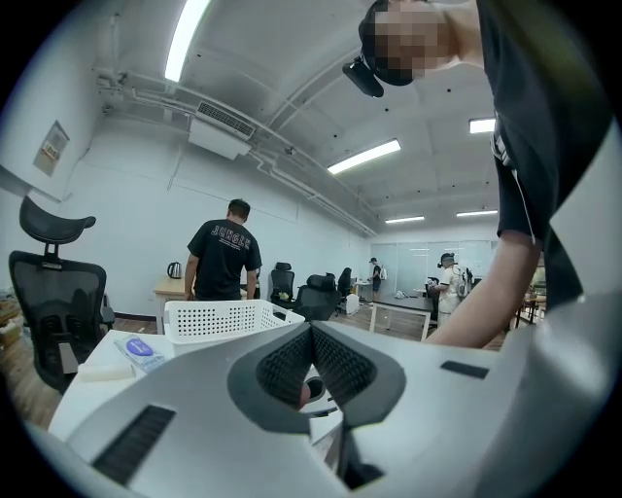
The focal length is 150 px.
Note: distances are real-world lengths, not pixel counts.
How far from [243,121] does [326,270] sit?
3925 mm

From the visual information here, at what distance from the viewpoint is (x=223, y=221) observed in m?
1.004

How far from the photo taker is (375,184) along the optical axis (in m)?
4.020

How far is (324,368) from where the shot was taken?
0.083m

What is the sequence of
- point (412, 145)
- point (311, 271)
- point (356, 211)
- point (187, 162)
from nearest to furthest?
point (187, 162), point (412, 145), point (311, 271), point (356, 211)

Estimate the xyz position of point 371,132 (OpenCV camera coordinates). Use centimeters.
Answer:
(116.6, -224.7, 227.2)

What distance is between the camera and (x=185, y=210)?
1.897 m

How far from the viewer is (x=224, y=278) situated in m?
0.963

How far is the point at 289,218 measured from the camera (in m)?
3.405

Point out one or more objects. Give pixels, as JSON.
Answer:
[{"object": "packet", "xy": [139, 351]}]

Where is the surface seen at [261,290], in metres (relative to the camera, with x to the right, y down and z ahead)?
(-1.018, 0.851, 2.891)

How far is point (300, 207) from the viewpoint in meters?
3.652

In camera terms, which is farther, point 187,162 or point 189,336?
point 187,162

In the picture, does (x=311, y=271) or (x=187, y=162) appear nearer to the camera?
(x=187, y=162)

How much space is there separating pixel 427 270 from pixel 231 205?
5.784 metres

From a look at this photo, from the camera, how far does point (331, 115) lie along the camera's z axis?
6.628 ft

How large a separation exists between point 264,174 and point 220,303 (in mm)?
3150

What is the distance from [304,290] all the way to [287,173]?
220.2cm
